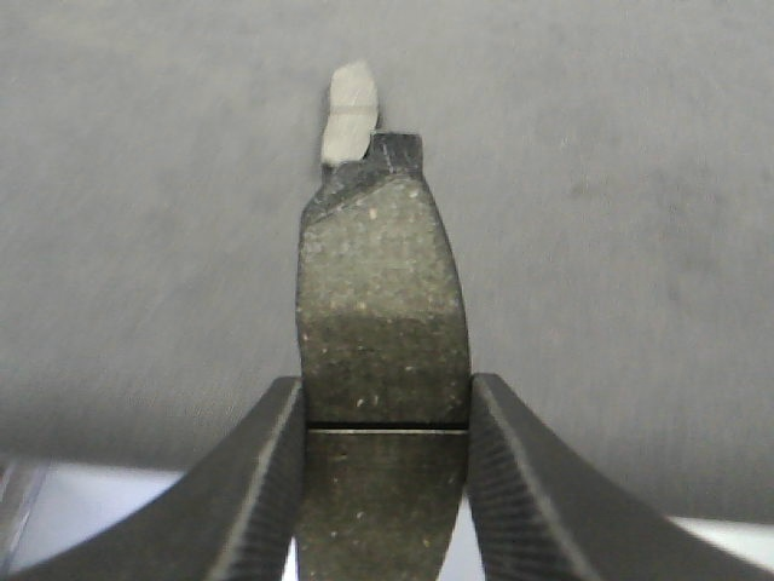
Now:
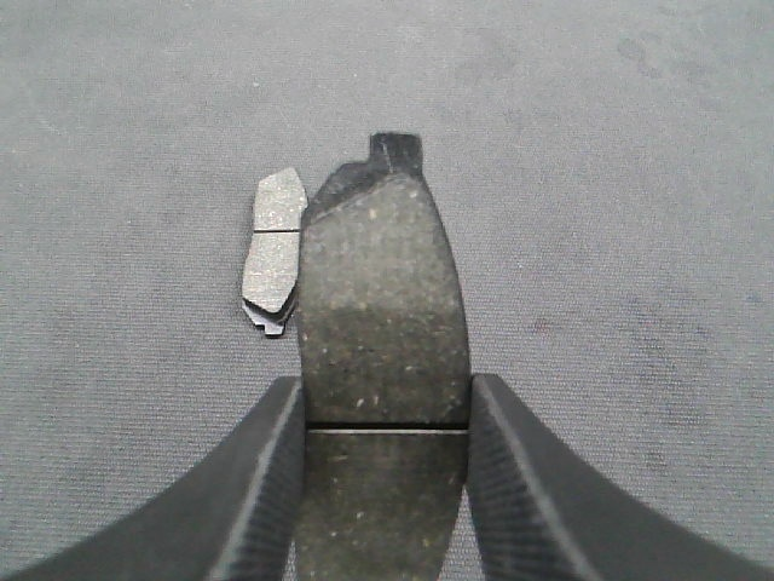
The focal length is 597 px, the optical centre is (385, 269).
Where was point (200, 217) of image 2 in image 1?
[281, 102]
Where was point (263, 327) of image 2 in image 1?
hidden
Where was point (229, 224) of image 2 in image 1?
[307, 108]
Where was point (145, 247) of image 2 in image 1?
[236, 124]
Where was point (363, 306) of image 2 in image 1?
moved
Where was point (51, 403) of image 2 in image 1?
[165, 237]
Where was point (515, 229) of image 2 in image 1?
[557, 117]
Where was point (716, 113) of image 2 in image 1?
[738, 30]
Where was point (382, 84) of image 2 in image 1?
[439, 0]
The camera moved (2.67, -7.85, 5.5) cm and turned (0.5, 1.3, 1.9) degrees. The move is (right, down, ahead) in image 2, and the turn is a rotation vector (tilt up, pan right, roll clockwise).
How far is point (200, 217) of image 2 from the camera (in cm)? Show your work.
In image 1: (281, 102)
Lens distortion: small
Corrected for the turn = (281, 102) rotated by (-0.5, -1.3, -1.9) degrees = (262, 111)
Shift in y = 111 − 217 = -106 px
Pixels from centre = 111 − 269 = -158 px
Depth = (focal length × move down − pixels from centre × move ahead) ÷ shift = (597 × (-7.85) − (-158) × 5.5) ÷ (-106) = (-4686.45 − (-869)) ÷ (-106) = -3817.45 ÷ (-106) = 36.0 cm
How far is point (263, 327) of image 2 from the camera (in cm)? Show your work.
In image 1: hidden, so can't triangulate
Depth ≈ 32.3 cm
